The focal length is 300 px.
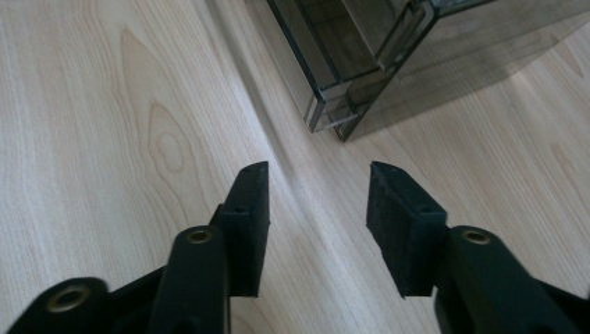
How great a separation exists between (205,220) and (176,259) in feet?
0.344

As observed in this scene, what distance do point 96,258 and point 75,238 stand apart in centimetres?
1.5

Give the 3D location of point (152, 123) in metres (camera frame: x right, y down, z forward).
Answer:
(-0.083, -0.025, 0.176)

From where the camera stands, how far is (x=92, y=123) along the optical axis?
173 millimetres

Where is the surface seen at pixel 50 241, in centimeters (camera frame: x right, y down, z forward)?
(-12.5, 3.8, 15.4)

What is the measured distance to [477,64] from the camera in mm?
144

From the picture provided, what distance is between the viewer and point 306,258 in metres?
0.163

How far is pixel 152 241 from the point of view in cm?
15.8

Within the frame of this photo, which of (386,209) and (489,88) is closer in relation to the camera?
(386,209)

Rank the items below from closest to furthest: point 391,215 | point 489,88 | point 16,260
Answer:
point 391,215 → point 16,260 → point 489,88

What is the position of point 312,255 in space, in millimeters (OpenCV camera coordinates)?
(10, 48, 164)

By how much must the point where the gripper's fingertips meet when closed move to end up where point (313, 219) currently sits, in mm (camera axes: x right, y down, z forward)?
(2, 23, 57)

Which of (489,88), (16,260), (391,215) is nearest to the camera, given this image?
(391,215)

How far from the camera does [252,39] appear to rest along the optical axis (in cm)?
19.7

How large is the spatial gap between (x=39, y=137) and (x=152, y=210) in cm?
7.8

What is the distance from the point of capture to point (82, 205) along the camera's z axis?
160mm

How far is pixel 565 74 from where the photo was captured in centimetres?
21.2

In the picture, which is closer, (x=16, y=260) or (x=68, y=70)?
(x=16, y=260)

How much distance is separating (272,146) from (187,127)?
51mm

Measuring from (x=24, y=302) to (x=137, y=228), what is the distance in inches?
2.34

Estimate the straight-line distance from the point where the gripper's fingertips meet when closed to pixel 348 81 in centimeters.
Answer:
4.3

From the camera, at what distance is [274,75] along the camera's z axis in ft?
0.624

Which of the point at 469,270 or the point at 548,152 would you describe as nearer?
the point at 469,270

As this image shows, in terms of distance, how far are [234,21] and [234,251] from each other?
6.81 inches

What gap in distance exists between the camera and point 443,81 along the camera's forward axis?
0.483 feet

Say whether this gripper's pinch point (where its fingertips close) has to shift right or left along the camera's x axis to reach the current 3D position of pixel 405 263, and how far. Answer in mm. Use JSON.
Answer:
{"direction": "right", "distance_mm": 19}

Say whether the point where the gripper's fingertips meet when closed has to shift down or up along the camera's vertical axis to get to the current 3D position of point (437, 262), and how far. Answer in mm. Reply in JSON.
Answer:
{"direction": "down", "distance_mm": 17}
